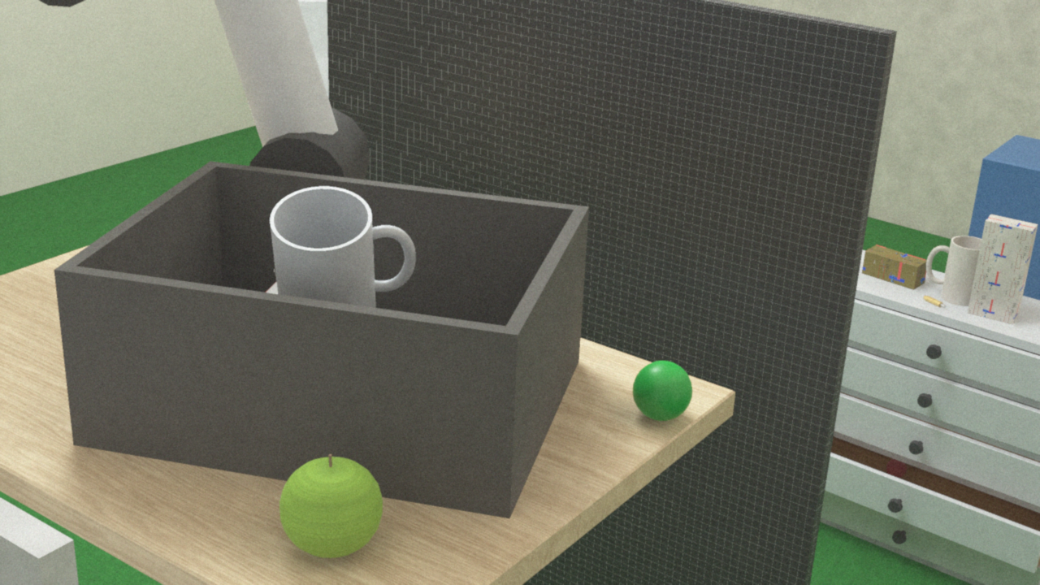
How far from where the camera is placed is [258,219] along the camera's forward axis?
139.2cm

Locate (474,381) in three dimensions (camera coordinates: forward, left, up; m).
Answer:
(1.073, 0.037, -0.071)

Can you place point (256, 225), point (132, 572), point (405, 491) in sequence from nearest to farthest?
point (405, 491) → point (256, 225) → point (132, 572)

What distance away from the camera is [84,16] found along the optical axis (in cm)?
436.4

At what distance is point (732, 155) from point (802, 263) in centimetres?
14.7

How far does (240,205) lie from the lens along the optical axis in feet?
4.562

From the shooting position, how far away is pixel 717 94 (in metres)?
1.532

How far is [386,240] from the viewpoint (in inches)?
53.79

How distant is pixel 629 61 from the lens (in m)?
1.588

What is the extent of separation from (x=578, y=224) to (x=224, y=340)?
35.4 cm

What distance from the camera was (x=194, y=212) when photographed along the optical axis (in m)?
1.343

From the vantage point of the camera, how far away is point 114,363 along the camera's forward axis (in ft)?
3.768

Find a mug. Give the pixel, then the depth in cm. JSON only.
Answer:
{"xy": [335, 265], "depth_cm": 111.6}

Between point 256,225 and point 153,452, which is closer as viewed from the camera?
point 153,452

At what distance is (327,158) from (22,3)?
3.168 m

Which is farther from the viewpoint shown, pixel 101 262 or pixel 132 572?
pixel 132 572

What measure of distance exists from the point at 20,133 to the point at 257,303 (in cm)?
353.4

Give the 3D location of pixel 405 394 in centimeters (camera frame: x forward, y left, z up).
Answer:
(109.3, 9.3, -8.3)
